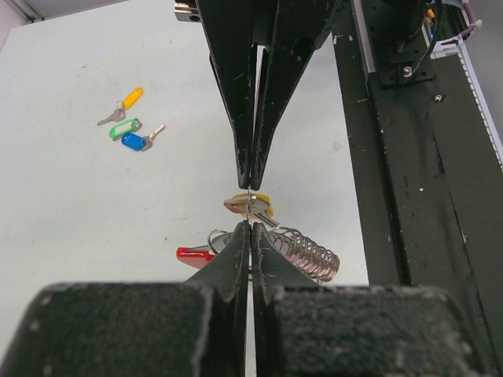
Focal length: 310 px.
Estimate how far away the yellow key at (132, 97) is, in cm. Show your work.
Actual size ≈ 4.8 cm
Edge pixels: (123, 107), (142, 88)
Size in pixels = √((142 - 123)² + (107 - 88)²) = 27 px
Distance = focal length · actual size / size in pixels = 310 · 4.8 / 27 = 55.1 cm
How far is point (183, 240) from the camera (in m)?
0.40
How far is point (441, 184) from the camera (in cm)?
35.3
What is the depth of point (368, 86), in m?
0.44
